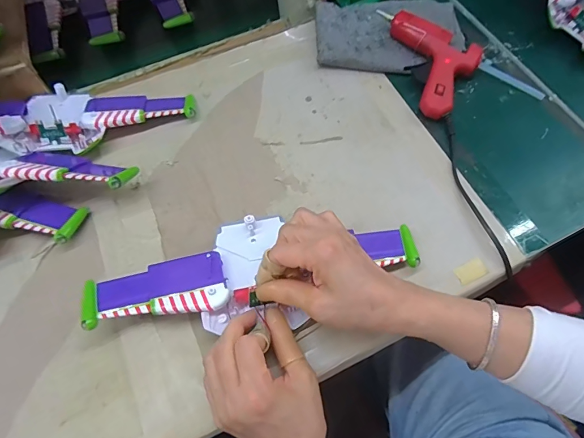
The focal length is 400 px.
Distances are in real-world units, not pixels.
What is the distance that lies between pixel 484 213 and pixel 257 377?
276mm

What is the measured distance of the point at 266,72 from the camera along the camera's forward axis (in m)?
0.51

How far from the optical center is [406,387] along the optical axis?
19.71 inches

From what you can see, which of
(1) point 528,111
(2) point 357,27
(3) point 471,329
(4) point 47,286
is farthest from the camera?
(2) point 357,27

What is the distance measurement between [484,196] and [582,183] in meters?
0.11

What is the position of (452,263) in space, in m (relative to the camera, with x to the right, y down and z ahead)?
(0.158, 0.043, 0.380)

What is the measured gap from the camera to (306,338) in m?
0.36

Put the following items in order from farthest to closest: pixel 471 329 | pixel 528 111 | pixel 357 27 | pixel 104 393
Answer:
pixel 357 27 > pixel 528 111 > pixel 104 393 > pixel 471 329

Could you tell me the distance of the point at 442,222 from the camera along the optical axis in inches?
15.67

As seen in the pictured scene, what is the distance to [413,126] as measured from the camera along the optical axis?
45.7 centimetres

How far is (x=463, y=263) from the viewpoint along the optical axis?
0.38m

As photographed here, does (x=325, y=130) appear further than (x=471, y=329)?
Yes

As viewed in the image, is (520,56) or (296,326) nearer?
(296,326)

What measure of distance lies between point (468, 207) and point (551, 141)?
0.14 metres

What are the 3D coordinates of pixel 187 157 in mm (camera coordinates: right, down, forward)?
(-117, -69, 462)

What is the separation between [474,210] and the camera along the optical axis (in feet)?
1.31

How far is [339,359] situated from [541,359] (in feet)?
0.52

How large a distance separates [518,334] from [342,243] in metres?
0.15

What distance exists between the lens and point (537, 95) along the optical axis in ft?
1.52

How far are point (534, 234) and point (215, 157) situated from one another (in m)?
0.35

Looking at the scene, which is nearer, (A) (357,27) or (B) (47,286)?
(B) (47,286)

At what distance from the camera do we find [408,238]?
0.38 metres

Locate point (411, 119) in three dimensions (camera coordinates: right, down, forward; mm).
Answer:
(142, -117, 463)
